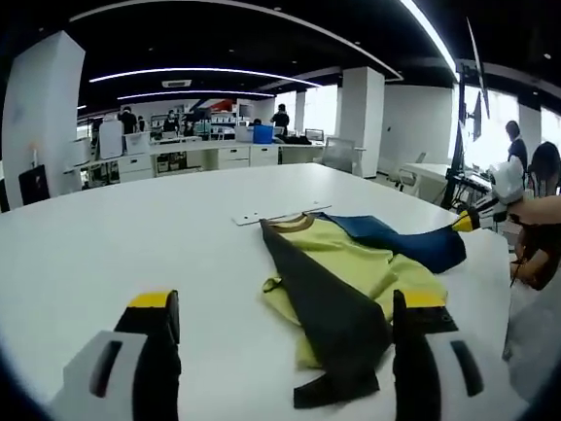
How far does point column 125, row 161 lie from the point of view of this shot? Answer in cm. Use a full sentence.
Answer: From the viewpoint of this photo, point column 125, row 161 is 158.4cm away.
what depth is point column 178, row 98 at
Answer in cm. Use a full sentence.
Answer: Point column 178, row 98 appears at a camera distance of 525.3cm.
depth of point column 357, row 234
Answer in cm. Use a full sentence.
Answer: Point column 357, row 234 appears at a camera distance of 41.7cm.
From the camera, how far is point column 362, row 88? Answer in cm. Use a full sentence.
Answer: In camera coordinates, point column 362, row 88 has a depth of 348.4cm.
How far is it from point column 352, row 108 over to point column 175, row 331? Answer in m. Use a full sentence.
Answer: The segment joining point column 352, row 108 and point column 175, row 331 has a length of 4.640m.
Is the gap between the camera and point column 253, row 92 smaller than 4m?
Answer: no
